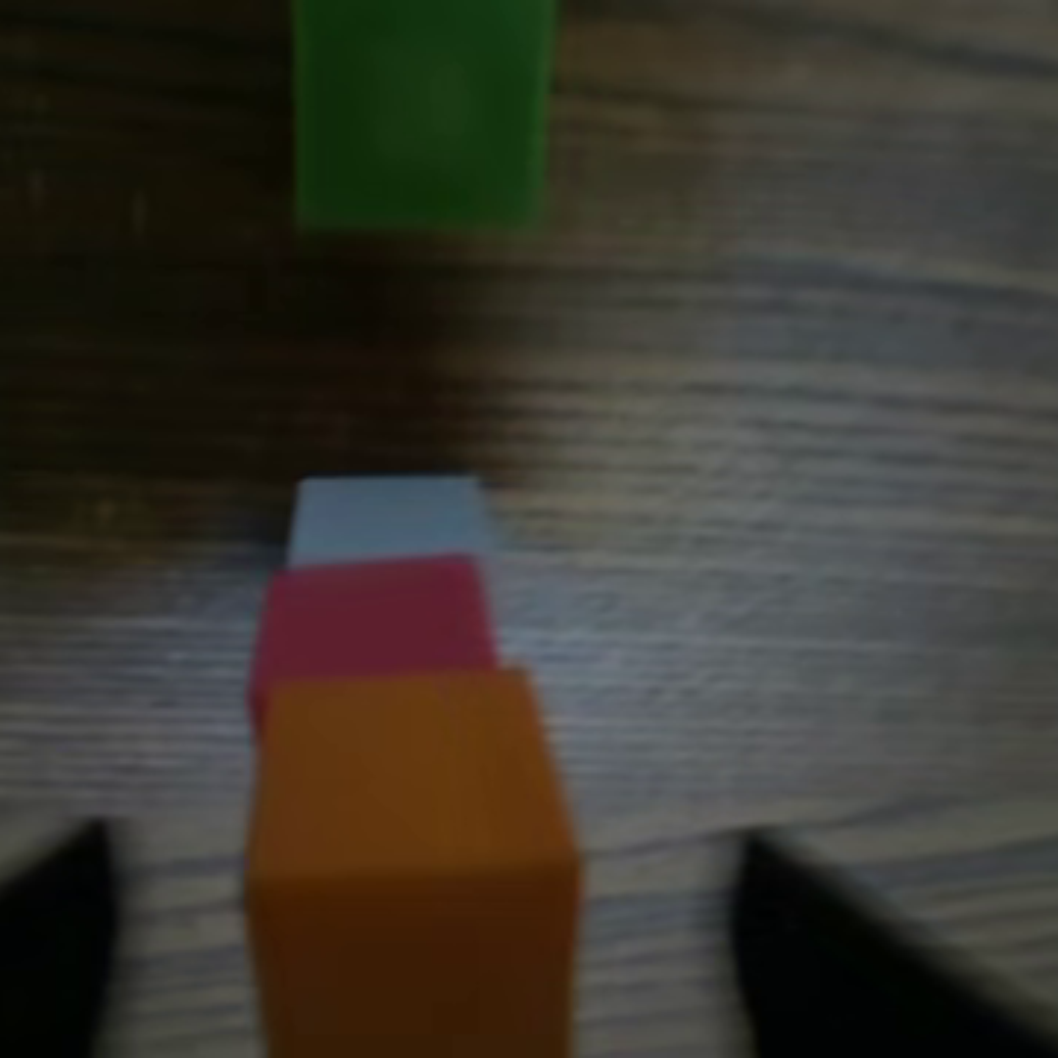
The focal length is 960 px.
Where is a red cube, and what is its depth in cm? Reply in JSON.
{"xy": [371, 624], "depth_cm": 10.3}
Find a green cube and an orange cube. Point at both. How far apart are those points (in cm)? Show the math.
Green cube: at (421, 113), depth ≈ 9.7 cm
Orange cube: at (404, 794), depth ≈ 7.9 cm
Gap in the image plane ≈ 6.4 cm
Depth gap = 9.7 - 7.9 = 1.8 cm
Total distance = √(gap in the image plane² + depth gap²) = √(6.4² + 1.8²) = 6.6 cm
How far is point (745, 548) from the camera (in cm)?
14.8
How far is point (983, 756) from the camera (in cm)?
16.7
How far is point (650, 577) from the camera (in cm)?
14.9
